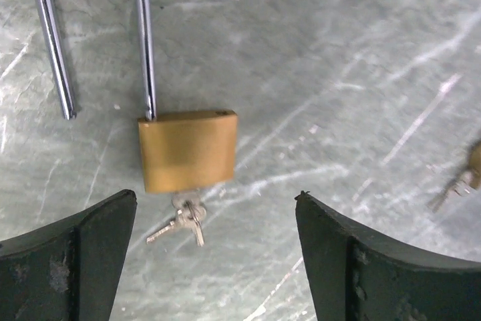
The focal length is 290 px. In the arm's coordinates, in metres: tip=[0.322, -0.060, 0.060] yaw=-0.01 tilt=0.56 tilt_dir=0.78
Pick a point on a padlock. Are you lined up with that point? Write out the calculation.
Padlock: pixel (187, 140)
Going straight down, the gripper lands at: (196, 168)
Offset right in the picture ~ -0.004 m
Offset up in the picture ~ 0.020 m
Picture right, in the arm's axes = (cos(yaw), sin(yaw)) = (cos(-0.01), sin(-0.01)) = (1.000, -0.010)
Picture up, in the arm's axes = (-sin(yaw), cos(yaw)) = (0.010, 1.000)
Move = offset right * picture right + offset up * picture up = -0.004 * (1.000, -0.010) + 0.020 * (0.010, 1.000) = (-0.004, 0.020) m
Goal = tip + move = (0.322, -0.060) + (-0.004, 0.020) = (0.318, -0.040) m
Length of the move = sqrt((-0.004)**2 + 0.020**2) = 0.02040 m
Lined up (within 0.02 m)? 0.02040 >= 0.02, so no
